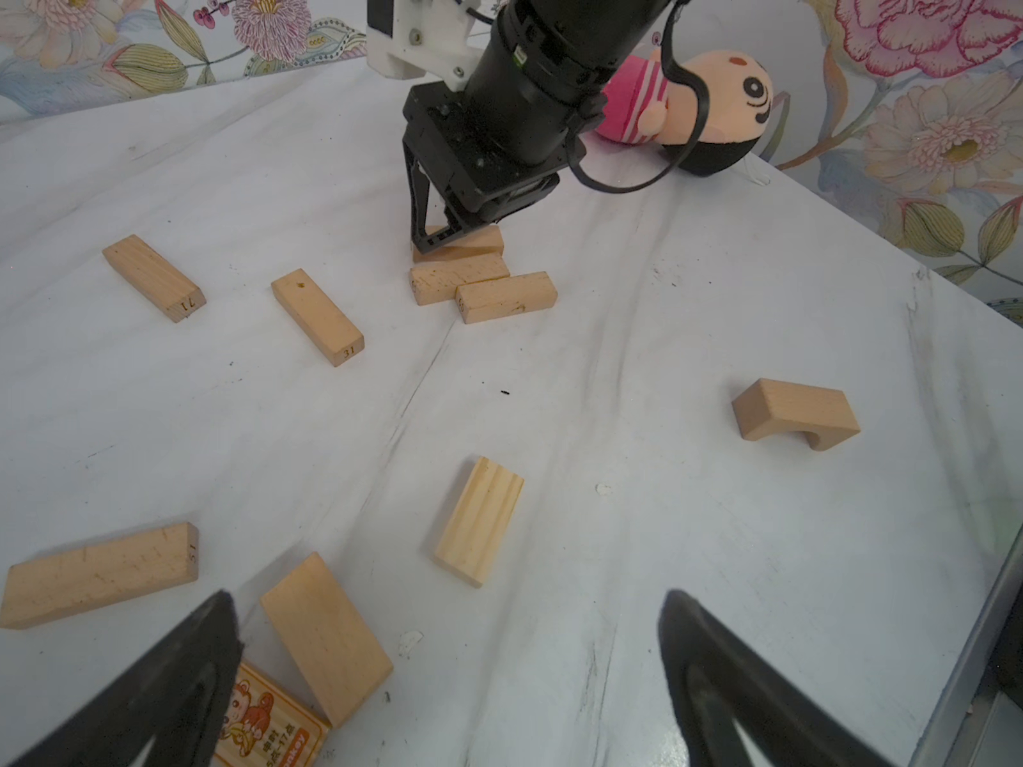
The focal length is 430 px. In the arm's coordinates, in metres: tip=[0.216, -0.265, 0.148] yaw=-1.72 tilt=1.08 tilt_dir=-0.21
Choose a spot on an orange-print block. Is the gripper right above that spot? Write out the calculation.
Orange-print block: at (271, 727)
Where the gripper would land: (412, 662)
Error right in the picture: about -0.057 m
Error up in the picture: about -0.023 m
Picture right, in the arm's axes = (cos(yaw), sin(yaw)) = (cos(-1.72), sin(-1.72)) = (-0.149, -0.989)
Picture up, in the arm's axes = (-sin(yaw), cos(yaw)) = (0.989, -0.149)
Move = error right * picture right + error up * picture up = -0.057 * (-0.149, -0.989) + (-0.023) * (0.989, -0.149) = (-0.014, 0.060) m
Goal = tip + move = (0.216, -0.265) + (-0.014, 0.060) = (0.202, -0.205) m
Distance to move = sqrt((-0.014)^2 + 0.060^2) = 0.062 m
Lined up (within 0.02 m)? 0.062 >= 0.02, so no
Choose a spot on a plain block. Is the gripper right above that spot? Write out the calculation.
Plain block: at (327, 638)
Where the gripper would land: (412, 662)
Error right in the picture: about -0.038 m
Error up in the picture: about 0.006 m
Picture right, in the arm's axes = (cos(yaw), sin(yaw)) = (cos(-1.72), sin(-1.72)) = (-0.149, -0.989)
Picture up, in the arm's axes = (-sin(yaw), cos(yaw)) = (0.989, -0.149)
Move = error right * picture right + error up * picture up = -0.038 * (-0.149, -0.989) + 0.006 * (0.989, -0.149) = (0.012, 0.037) m
Goal = tip + move = (0.216, -0.265) + (0.012, 0.037) = (0.228, -0.228) m
Distance to move = sqrt(0.012^2 + 0.037^2) = 0.039 m
Lined up (within 0.02 m)? 0.039 >= 0.02, so no
